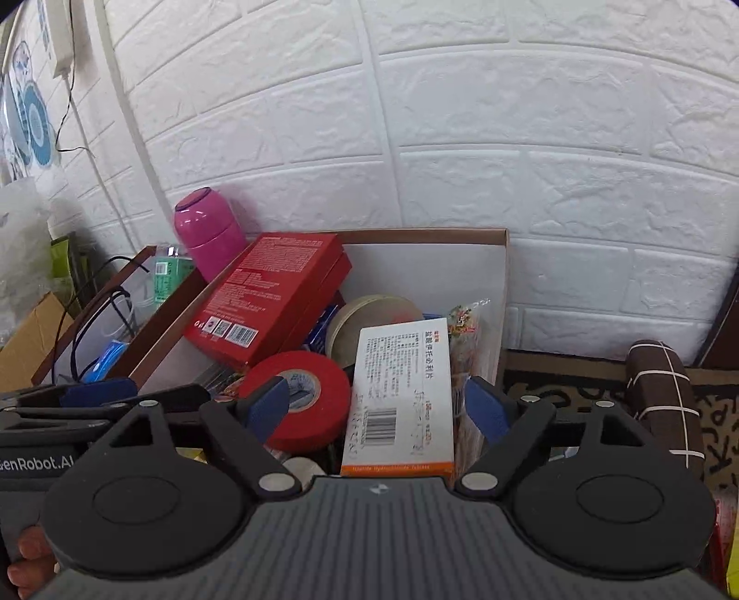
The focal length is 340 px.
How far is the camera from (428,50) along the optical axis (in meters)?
0.19

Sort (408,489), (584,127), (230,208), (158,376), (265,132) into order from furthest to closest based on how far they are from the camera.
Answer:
(230,208), (265,132), (158,376), (584,127), (408,489)

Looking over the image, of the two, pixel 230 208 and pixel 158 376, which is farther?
pixel 230 208

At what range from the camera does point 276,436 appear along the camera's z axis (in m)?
0.19

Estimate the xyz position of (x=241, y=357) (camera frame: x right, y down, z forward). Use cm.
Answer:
(-10.0, 4.1, 23.3)

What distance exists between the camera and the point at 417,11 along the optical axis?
0.568 ft

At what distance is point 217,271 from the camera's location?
33.6 centimetres

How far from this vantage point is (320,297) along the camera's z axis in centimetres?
29.1

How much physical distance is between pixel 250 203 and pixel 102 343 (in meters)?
0.31

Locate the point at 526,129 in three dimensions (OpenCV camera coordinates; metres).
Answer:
(0.104, -0.121, 0.207)

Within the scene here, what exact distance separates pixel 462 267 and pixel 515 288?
0.06 m

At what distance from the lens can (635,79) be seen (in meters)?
0.15

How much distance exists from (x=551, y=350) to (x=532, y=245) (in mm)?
127

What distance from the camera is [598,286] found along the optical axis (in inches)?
10.31

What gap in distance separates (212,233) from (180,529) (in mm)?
323

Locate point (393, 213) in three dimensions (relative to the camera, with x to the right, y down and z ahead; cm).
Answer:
(1.2, -7.6, 29.4)

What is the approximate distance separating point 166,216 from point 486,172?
0.40 m

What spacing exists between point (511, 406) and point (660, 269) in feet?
0.81

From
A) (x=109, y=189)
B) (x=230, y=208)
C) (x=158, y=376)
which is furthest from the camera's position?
(x=109, y=189)

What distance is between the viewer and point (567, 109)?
18.4 centimetres

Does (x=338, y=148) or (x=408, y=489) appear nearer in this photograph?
(x=408, y=489)

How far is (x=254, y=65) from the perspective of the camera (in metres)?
0.23

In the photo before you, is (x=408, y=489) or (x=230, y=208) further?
(x=230, y=208)
